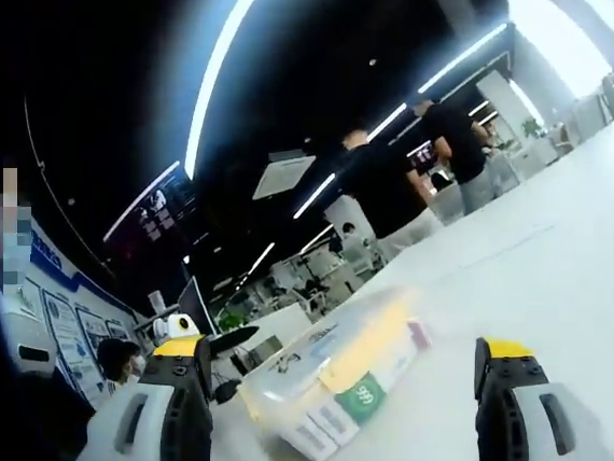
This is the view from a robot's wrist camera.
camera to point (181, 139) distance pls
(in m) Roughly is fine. 1.9 meters.
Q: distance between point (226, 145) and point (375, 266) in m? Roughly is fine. 2.7 meters.
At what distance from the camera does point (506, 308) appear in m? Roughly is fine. 0.2 meters.
